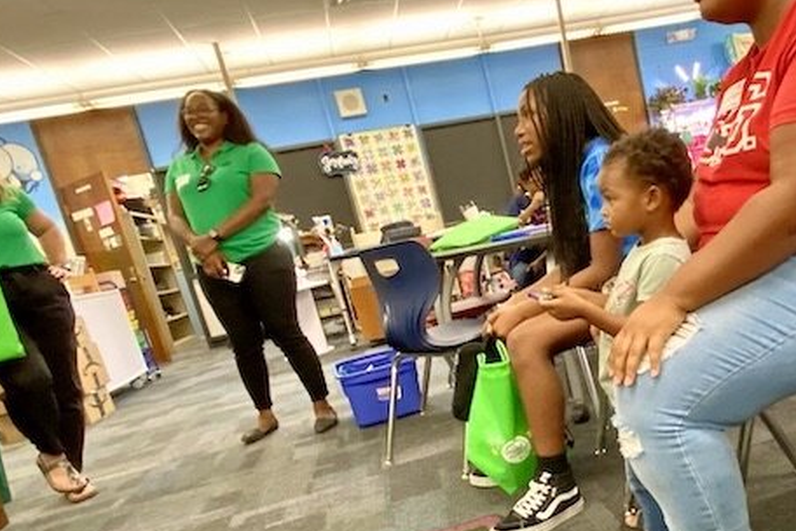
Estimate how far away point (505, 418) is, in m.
1.448
